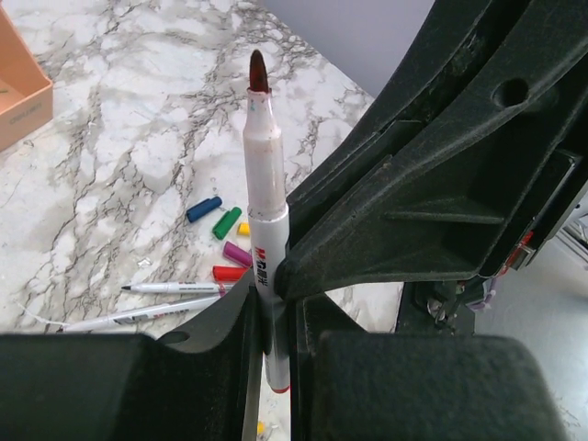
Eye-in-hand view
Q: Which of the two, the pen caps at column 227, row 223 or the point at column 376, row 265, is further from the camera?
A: It's the pen caps at column 227, row 223.
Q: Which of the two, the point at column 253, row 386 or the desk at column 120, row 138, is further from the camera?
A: It's the desk at column 120, row 138.
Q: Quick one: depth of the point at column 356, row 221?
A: That's 9.6 centimetres.
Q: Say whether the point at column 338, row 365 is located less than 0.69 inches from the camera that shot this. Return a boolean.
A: false
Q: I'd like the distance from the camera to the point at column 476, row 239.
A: Roughly 12.5 centimetres.
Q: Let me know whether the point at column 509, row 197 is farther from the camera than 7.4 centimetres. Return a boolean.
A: true
